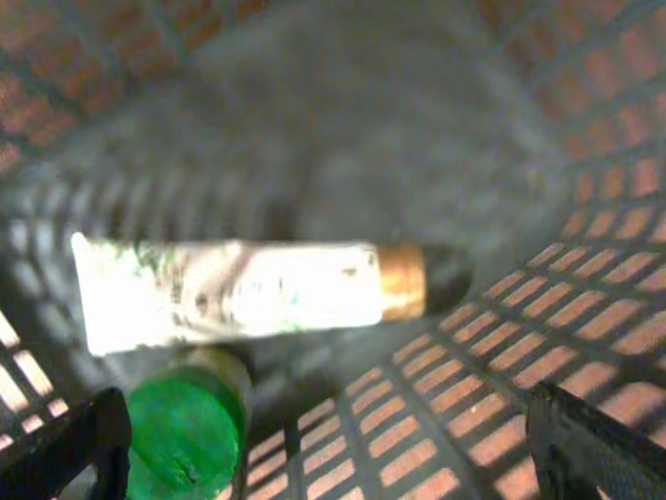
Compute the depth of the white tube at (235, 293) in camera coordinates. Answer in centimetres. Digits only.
26.4
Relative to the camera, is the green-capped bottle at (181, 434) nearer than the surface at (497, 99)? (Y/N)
Y
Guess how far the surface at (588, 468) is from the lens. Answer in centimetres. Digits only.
7.3
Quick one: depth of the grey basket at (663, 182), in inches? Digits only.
9.4
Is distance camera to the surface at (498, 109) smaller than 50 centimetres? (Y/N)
Y
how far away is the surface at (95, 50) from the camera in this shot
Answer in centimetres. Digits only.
25.1
